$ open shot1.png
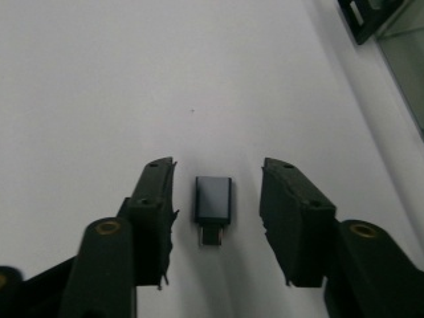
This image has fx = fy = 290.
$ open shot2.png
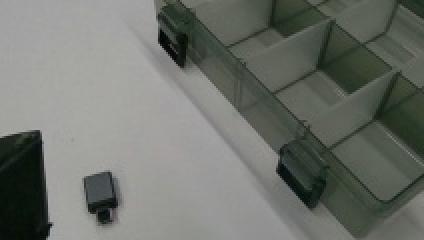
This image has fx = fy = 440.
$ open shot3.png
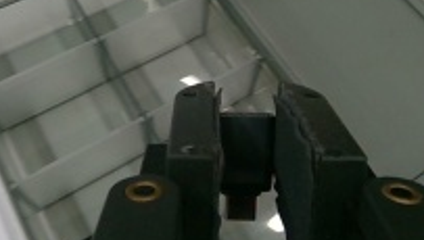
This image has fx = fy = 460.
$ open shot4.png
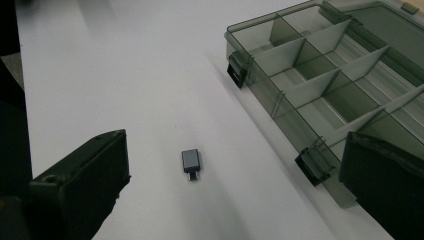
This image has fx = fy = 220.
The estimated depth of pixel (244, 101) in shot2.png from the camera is 23.9 cm.
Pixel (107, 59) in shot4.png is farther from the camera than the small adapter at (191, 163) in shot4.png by 8.2 cm.
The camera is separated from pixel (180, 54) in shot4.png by 26.9 cm.
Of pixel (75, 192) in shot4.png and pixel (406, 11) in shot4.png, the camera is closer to pixel (75, 192) in shot4.png.
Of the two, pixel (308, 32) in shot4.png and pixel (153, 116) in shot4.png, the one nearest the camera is pixel (153, 116) in shot4.png.
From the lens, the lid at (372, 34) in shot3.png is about 27.5 cm away.
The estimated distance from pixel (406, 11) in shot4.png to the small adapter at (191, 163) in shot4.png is 35.5 cm.
